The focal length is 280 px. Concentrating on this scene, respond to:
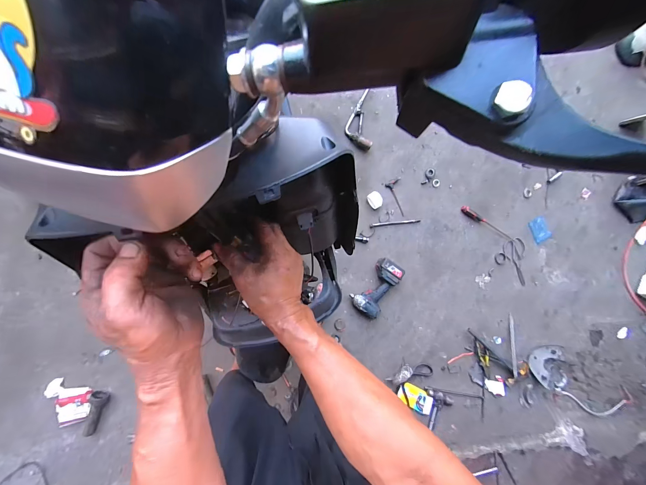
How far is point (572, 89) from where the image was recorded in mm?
1510

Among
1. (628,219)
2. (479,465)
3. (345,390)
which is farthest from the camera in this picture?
(628,219)

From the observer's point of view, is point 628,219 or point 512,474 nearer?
point 512,474

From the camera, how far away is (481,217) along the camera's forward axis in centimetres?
129.5

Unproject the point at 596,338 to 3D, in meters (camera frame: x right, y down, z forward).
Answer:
(1.329, 0.465, 1.339)

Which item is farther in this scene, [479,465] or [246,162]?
[479,465]

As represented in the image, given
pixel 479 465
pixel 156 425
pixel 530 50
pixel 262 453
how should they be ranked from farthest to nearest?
pixel 479 465, pixel 262 453, pixel 156 425, pixel 530 50

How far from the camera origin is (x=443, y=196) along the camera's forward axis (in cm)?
127.0

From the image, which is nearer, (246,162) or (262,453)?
(246,162)

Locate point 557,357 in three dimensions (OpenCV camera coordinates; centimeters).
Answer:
(108.9, 53.5, 128.1)

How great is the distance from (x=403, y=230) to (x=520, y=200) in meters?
0.627

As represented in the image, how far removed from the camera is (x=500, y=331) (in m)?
1.254

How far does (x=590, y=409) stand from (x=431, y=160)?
1.380 meters

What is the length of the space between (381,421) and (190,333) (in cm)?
20.4

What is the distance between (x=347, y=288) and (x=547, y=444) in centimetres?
113.8

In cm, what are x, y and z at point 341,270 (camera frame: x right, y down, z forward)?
(7.8, 12.1, 118.9)

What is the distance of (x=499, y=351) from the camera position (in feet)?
4.038

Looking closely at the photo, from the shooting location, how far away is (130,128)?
4.61 inches

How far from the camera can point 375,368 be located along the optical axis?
1.212 meters

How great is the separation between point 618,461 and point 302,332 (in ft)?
6.163

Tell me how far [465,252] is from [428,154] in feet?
1.566

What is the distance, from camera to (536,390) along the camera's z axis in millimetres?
1257

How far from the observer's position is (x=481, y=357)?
123.7 centimetres
